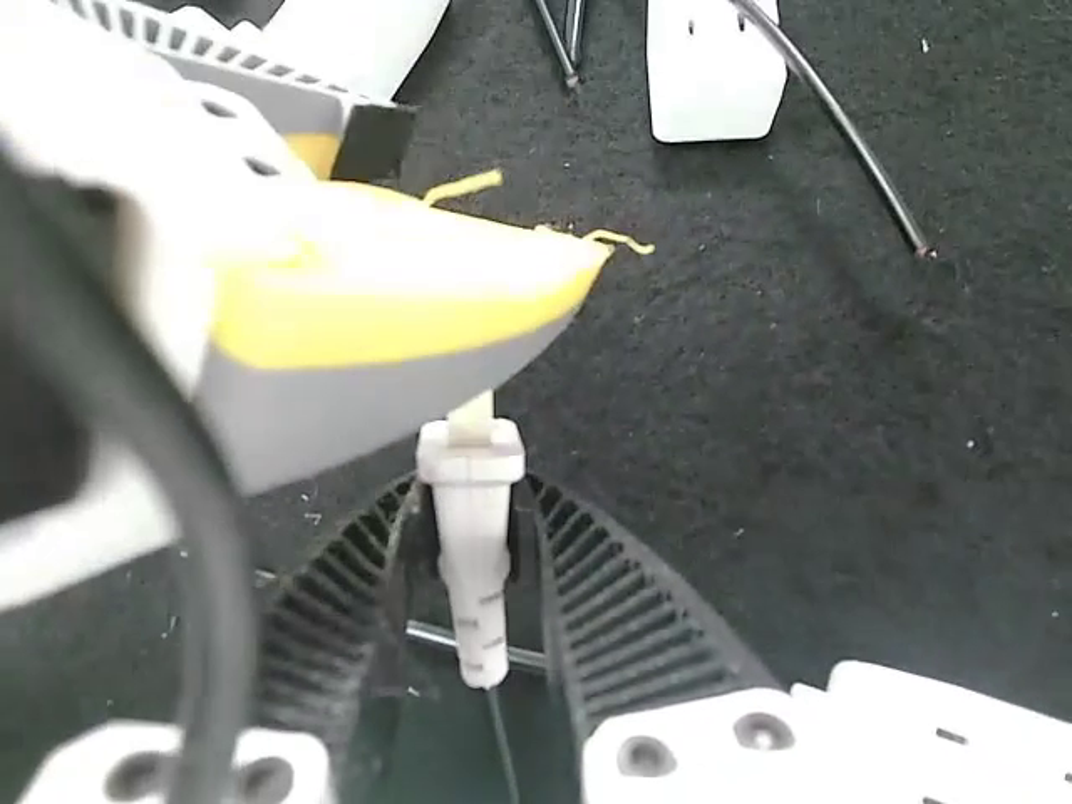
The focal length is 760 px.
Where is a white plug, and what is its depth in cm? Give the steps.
Position in the image: (716, 76)
Opposite edges: (649, 71), (786, 71)
Apparent size = 786 - 649 = 137 px
True size: about 3.3 cm
Distance from the camera = focal length * true size / apparent size = 760 * 3.3 / 137 = 18.3 cm
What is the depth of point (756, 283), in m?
0.183
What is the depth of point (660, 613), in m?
0.095
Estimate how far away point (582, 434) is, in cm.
17.6
